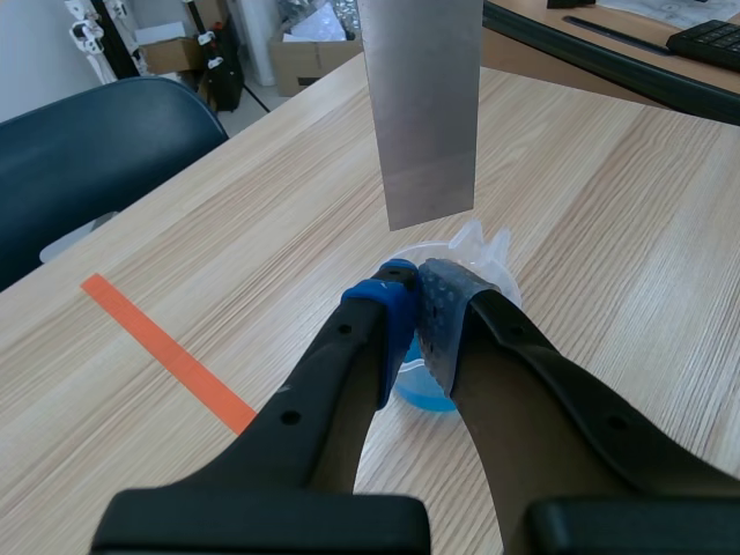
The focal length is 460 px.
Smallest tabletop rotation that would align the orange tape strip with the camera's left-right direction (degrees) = 40
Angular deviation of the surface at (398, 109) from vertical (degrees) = 1
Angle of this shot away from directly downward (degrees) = 41
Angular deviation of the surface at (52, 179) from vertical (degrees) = 24
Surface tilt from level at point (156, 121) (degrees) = 56
